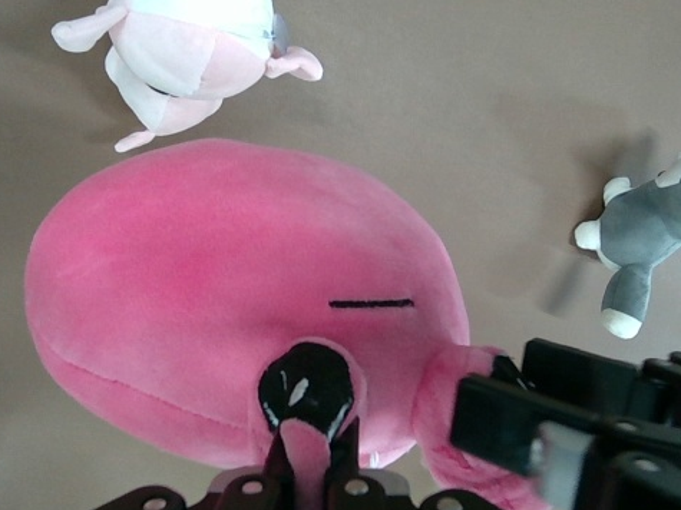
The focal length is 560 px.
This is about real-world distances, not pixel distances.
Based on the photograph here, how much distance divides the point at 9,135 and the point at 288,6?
0.258 metres

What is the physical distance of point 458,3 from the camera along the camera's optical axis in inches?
22.25

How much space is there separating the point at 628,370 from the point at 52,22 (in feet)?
1.515

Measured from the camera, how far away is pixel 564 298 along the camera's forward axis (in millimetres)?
781

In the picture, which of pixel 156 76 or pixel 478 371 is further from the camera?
pixel 156 76

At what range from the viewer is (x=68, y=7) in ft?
1.426

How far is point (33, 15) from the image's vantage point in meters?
0.427

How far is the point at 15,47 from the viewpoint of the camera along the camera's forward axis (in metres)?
0.430

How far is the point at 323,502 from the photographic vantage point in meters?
0.124

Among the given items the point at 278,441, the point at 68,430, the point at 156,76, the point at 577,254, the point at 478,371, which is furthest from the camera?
the point at 577,254

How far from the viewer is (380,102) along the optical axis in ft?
1.859

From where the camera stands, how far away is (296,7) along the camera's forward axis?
50.1 cm

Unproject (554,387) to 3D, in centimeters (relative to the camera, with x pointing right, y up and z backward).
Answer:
(7.5, -4.7, -19.2)

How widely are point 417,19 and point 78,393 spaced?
1.620ft

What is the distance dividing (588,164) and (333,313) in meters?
0.641

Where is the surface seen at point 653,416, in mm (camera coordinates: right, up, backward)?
(103, -53, -180)

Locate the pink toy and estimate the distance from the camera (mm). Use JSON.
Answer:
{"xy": [232, 287], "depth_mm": 177}

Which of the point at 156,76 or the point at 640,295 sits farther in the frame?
the point at 640,295
